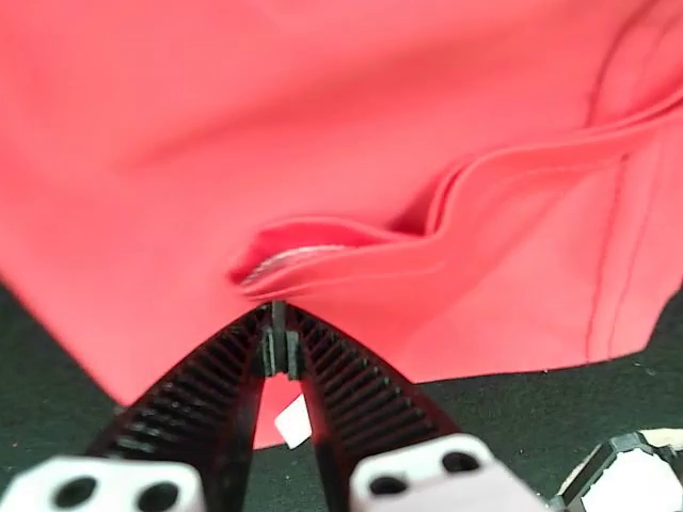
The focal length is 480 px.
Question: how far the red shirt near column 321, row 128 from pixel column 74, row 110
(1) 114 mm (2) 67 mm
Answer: (2) 67 mm

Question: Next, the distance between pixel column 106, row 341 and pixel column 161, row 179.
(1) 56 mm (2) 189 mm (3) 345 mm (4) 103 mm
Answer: (1) 56 mm

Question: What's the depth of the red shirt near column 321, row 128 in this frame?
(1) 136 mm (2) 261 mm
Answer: (1) 136 mm

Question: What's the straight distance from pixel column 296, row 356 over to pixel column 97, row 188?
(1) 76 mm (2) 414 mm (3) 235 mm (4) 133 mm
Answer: (1) 76 mm

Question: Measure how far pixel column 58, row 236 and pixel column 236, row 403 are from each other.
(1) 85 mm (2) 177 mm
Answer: (1) 85 mm

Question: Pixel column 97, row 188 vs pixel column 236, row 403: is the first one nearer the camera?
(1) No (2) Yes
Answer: (1) No

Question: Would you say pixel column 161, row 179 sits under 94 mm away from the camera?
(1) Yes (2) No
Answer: (2) No

